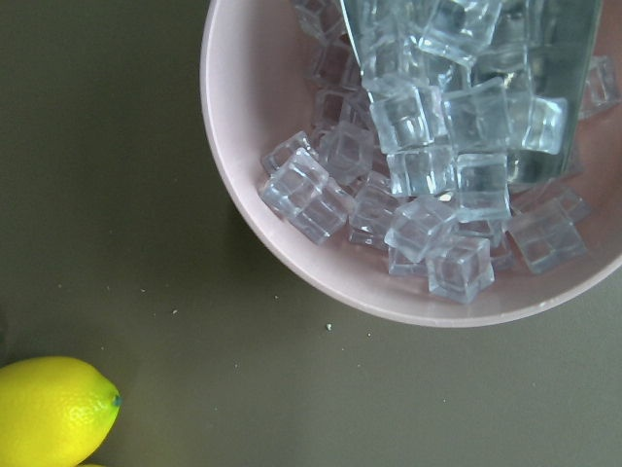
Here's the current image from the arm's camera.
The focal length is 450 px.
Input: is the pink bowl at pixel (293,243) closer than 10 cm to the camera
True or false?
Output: false
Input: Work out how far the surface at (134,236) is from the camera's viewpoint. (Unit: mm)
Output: 293 mm
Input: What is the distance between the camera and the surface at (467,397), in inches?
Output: 11.3 in
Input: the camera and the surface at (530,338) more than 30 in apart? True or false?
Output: false
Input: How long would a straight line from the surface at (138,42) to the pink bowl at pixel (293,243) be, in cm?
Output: 18.0 cm
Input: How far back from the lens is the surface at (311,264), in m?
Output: 0.200 m
